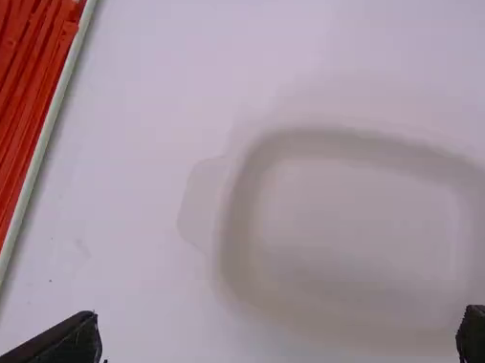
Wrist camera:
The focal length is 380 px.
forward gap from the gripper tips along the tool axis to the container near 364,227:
165 millimetres
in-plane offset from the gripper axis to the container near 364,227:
60 millimetres to the right; 69 millimetres down
